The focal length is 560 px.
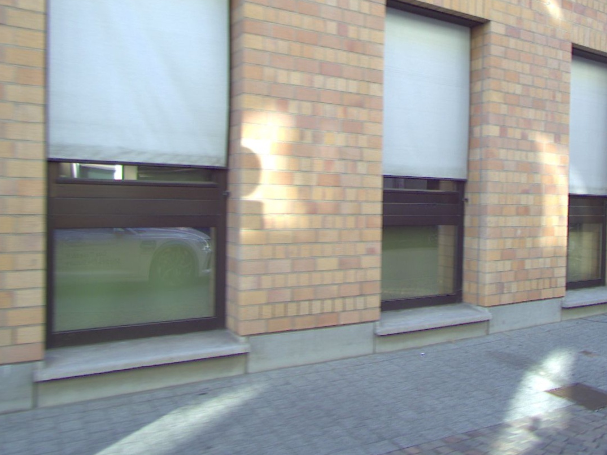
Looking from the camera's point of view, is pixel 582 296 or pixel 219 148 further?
pixel 582 296

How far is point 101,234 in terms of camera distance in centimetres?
479

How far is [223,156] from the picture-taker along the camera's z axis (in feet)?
16.5

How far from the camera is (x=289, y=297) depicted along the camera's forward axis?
4979mm

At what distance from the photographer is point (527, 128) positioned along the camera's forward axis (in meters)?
6.53

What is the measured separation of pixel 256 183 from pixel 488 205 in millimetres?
2905

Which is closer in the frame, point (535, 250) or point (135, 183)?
point (135, 183)

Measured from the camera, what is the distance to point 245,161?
476 cm

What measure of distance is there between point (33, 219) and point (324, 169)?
241cm

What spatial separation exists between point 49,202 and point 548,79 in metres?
5.70

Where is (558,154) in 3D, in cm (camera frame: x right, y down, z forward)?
(323, -89, 683)

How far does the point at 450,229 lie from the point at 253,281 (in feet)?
9.45

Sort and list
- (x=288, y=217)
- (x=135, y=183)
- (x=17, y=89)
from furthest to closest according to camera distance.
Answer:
1. (x=288, y=217)
2. (x=135, y=183)
3. (x=17, y=89)

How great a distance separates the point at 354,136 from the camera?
5.29 m

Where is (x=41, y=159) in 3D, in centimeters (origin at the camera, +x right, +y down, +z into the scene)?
(-197, -50, 430)

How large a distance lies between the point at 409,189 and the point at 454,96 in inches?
47.5

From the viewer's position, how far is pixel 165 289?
16.7 ft

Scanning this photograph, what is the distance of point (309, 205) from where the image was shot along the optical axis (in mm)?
5106

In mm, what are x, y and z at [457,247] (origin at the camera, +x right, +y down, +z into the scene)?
(1818, 228, 6474)

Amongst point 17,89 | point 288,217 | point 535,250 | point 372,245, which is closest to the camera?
point 17,89

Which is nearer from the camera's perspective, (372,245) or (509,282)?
(372,245)

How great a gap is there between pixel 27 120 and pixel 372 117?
296 cm

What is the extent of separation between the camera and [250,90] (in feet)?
15.6
